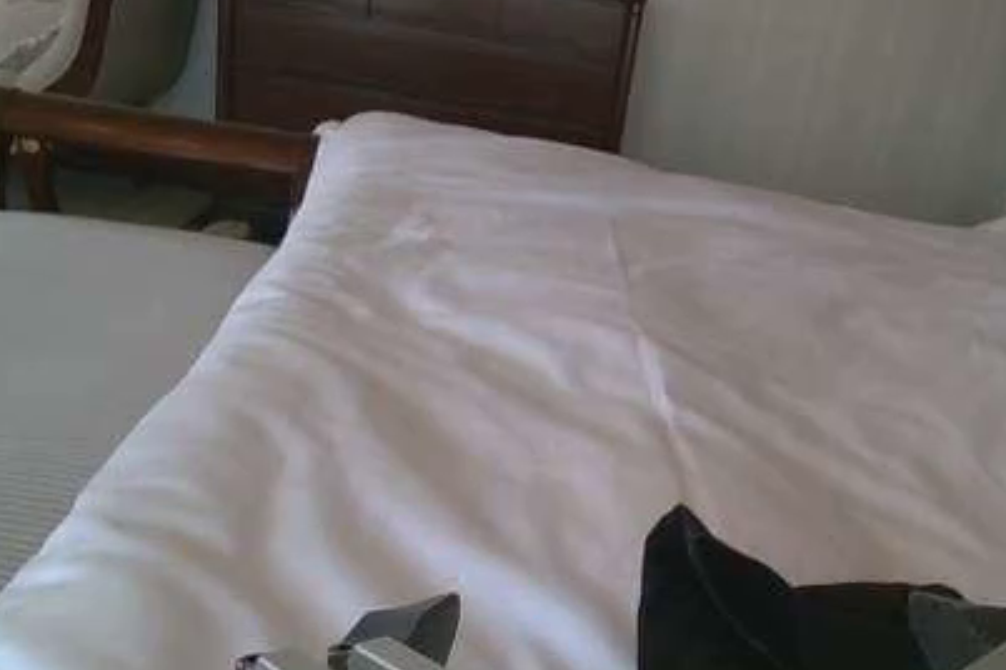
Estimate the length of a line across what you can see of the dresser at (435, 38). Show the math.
Physical size ≈ 112.6 cm
Opposite edges: (222, 15), (633, 61)
Apparent size = √((633 - 222)² + (61 - 15)²) = 414 px
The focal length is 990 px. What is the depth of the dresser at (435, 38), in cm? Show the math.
Depth = focal length × physical size / apparent size = 990 × 112.6 / 414 = 269.3 cm
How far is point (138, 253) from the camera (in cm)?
122.7
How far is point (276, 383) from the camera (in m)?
0.570
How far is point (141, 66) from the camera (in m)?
2.668
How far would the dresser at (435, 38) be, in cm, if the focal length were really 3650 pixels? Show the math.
Depth = focal length × physical size / apparent size = 3650 × 112.6 / 414 = 992.7 cm
